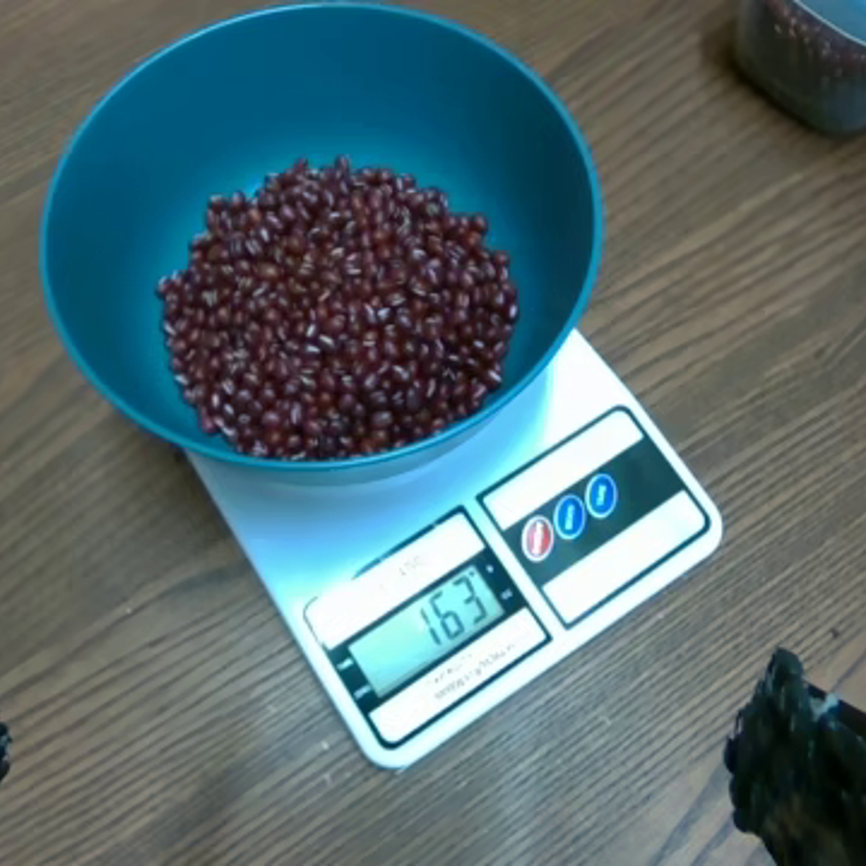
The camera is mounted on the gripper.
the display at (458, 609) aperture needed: 0.8 inches.
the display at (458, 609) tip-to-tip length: 2.0 inches.
